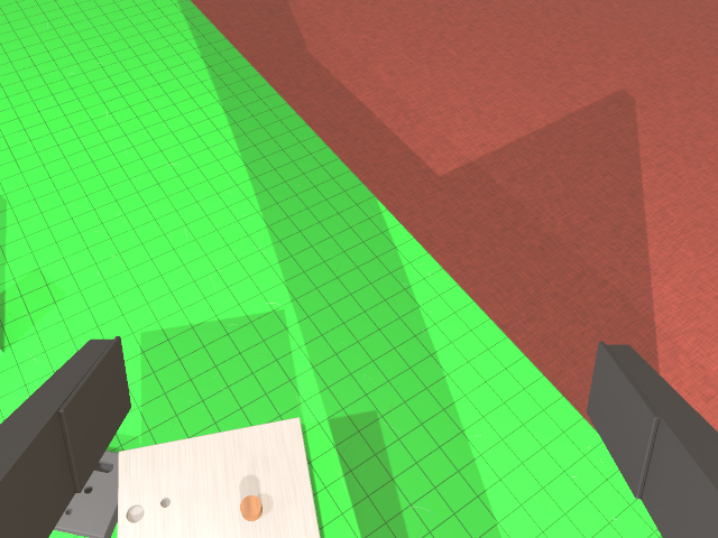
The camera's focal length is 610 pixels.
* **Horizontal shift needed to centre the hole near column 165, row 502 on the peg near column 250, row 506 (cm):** 5.2
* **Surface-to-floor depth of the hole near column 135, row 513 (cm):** 0.3
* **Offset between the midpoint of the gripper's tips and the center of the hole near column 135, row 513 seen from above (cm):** 13.2
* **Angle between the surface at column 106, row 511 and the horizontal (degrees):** 1
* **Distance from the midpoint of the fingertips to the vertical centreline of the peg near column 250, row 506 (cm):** 7.5
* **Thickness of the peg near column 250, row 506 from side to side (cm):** 1.2
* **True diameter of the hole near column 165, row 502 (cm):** 0.6
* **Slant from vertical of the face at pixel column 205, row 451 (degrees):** 90
